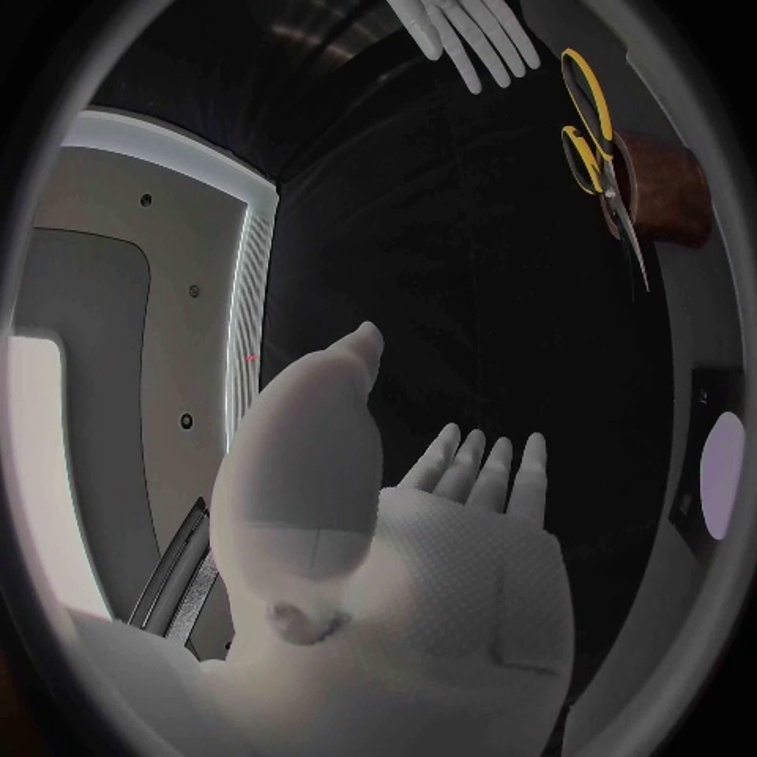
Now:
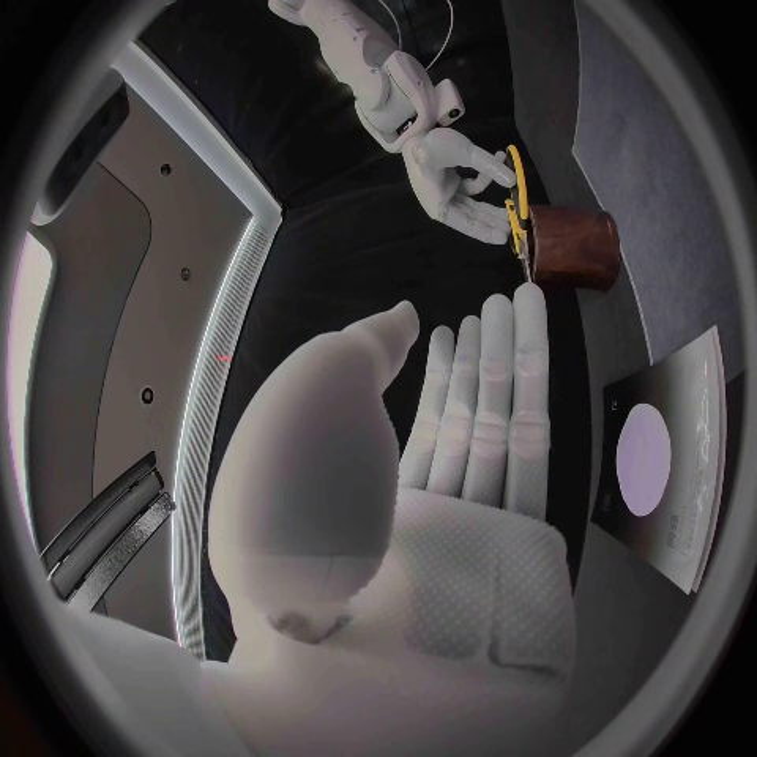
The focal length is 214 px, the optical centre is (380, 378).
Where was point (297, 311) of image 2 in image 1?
[315, 288]
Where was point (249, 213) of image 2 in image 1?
[243, 203]
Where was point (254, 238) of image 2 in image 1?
[255, 227]
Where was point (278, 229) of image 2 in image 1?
[277, 208]
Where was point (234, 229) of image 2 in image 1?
[231, 226]
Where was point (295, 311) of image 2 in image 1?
[313, 288]
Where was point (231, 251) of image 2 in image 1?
[233, 249]
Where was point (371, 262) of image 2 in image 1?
[385, 213]
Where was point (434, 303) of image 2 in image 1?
[466, 245]
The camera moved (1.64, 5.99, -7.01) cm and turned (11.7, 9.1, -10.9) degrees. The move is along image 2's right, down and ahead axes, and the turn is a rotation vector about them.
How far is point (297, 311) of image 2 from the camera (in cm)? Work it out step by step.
Same point in image 1: (315, 288)
Lens distortion: too large to triangulate
Estimated depth ≈ 103.3 cm
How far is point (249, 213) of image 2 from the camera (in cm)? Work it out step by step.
Same point in image 1: (243, 203)
Lens distortion: too large to triangulate
Estimated depth ≈ 117.4 cm
